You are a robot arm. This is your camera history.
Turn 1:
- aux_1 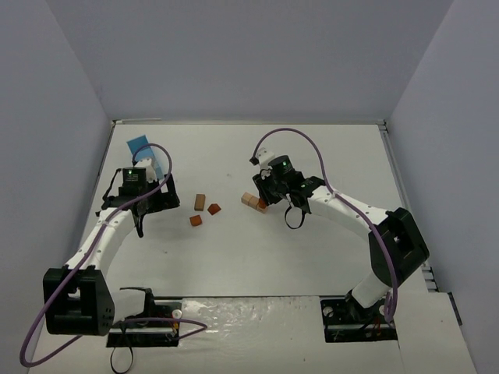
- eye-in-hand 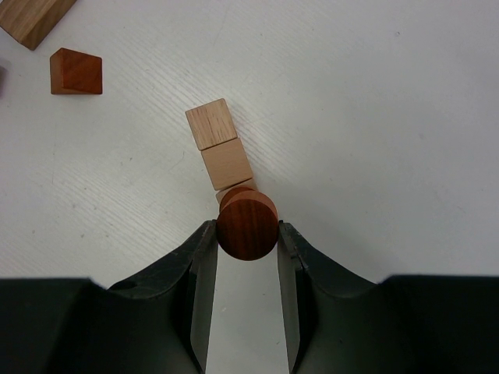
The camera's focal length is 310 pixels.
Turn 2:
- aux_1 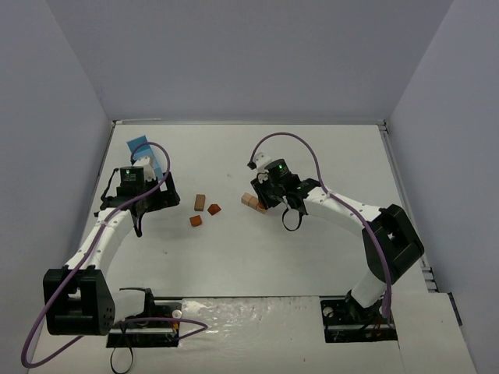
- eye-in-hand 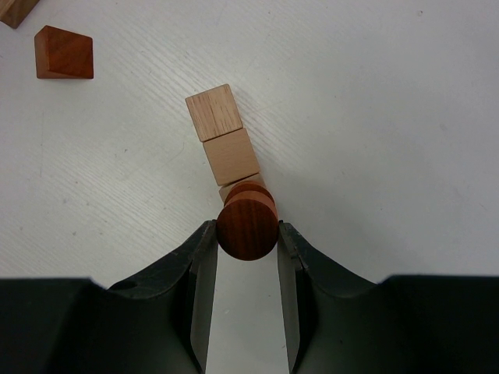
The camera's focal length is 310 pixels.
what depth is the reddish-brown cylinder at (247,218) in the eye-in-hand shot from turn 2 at ~13.9 cm
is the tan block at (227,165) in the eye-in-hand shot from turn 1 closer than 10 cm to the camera Nope
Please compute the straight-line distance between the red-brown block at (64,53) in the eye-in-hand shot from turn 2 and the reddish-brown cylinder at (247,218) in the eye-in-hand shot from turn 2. ~17.6 cm
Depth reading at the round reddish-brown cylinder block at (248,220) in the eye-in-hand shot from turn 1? ~14.0 cm
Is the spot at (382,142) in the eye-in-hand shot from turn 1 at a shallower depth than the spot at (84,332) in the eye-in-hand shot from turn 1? Nope
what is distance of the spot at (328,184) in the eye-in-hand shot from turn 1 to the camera ~24.9 cm
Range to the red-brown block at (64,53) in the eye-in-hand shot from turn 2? ~20.6 cm
